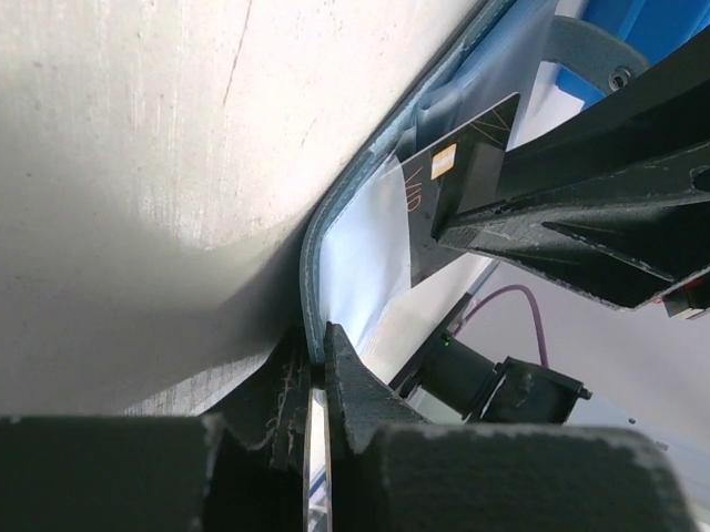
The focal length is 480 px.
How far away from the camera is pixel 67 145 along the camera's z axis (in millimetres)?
56

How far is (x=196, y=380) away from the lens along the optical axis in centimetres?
11.7

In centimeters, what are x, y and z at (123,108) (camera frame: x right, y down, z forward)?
(-3.0, -2.0, 6.0)

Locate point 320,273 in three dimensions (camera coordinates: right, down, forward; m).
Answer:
(-0.010, 0.002, 0.129)

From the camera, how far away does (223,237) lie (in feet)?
0.310

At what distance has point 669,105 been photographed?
0.157 meters

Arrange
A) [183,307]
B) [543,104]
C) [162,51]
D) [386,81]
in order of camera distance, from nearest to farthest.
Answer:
1. [162,51]
2. [183,307]
3. [386,81]
4. [543,104]

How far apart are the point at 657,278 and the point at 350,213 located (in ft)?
0.383

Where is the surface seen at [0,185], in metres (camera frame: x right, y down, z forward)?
(-0.040, -0.009, 0.052)

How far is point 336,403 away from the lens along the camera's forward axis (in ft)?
0.276

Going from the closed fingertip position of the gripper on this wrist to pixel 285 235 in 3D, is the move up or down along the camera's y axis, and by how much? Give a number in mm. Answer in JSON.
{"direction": "up", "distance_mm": 31}

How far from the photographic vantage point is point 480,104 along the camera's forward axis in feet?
0.538

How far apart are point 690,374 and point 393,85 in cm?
75.6

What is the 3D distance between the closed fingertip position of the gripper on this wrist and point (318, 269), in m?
0.031

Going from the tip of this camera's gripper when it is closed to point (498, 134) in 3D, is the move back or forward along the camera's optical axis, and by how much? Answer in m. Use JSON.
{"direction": "forward", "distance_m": 0.022}

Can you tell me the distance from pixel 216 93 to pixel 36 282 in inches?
1.48

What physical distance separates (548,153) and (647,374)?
2.247 feet

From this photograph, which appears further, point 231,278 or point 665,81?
point 665,81

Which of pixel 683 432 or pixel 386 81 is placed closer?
pixel 386 81

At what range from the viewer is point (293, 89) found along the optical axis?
89 mm

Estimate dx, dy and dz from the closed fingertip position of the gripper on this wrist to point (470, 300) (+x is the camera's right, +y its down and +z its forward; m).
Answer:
(0.151, 0.021, 0.447)

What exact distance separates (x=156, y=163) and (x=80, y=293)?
23 mm

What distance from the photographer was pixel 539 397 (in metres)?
0.448

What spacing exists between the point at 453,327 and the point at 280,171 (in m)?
0.481

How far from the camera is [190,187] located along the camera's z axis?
0.258 ft

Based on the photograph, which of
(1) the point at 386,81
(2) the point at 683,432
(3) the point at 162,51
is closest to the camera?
(3) the point at 162,51

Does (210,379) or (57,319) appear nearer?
(57,319)
